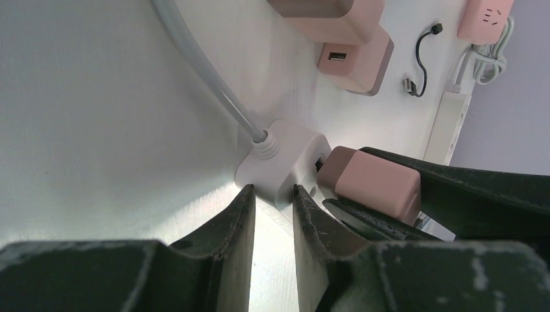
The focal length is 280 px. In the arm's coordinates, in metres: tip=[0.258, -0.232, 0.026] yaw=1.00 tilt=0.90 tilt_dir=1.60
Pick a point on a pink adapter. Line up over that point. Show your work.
Pink adapter: at (488, 12)
Going straight down, the gripper lands at: (273, 190)
Offset right in the picture ≈ 0.380 m
Offset up in the picture ≈ 0.100 m
Picture right, in the arm's axes = (cos(yaw), sin(yaw)) = (cos(1.00), sin(1.00)) = (0.540, 0.841)
Picture up, in the arm's axes = (-sin(yaw), cos(yaw)) = (-0.841, 0.540)
Move = offset right × picture right + offset up × picture up = 0.380 × (0.540, 0.841) + 0.100 × (-0.841, 0.540) = (0.121, 0.374) m
Goal = tip + move = (0.258, -0.232) + (0.121, 0.374) = (0.379, 0.142) m
Distance to move = √(0.121² + 0.374²) = 0.393 m
Already lined up (within 0.02 m)? 0.393 ≥ 0.02, so no
